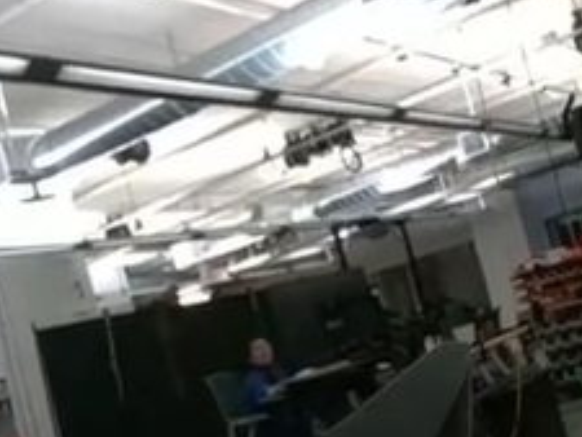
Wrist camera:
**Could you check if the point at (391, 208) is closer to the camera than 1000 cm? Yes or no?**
yes

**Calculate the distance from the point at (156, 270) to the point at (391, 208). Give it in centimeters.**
143.5 cm

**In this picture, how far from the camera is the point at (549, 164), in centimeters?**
500.1 cm

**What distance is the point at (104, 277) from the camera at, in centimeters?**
524.2 cm

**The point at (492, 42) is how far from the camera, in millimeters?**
4906 mm

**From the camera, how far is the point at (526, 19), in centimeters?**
479.3 cm

